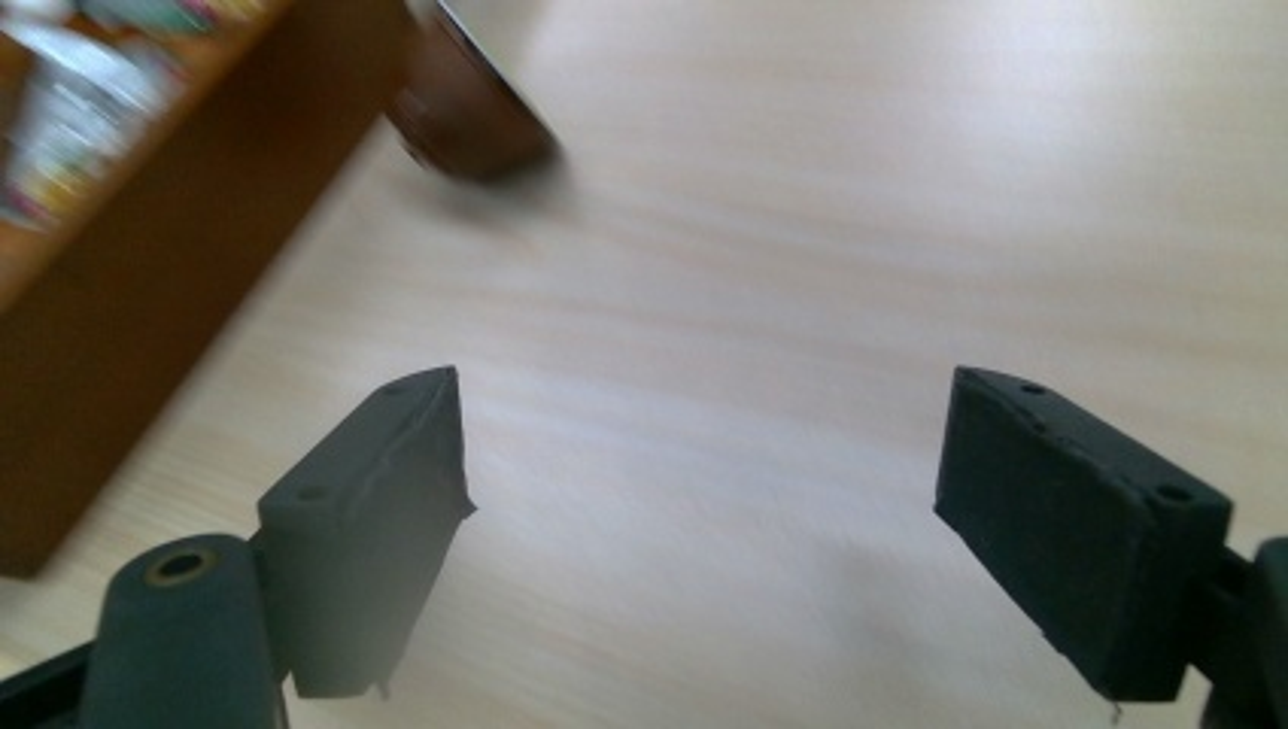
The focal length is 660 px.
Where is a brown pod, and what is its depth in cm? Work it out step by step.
Location: (472, 129)
Endpoints: (408, 149), (499, 74)
Apparent span = √((499 − 408)² + (149 − 74)²) = 118 px
Real span ≈ 3.5 cm
Distance from the camera = focal length × real span / apparent span = 660 × 3.5 / 118 = 19.6 cm
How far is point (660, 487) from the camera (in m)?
0.152
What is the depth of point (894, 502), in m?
0.143
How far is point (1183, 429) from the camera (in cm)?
14.3
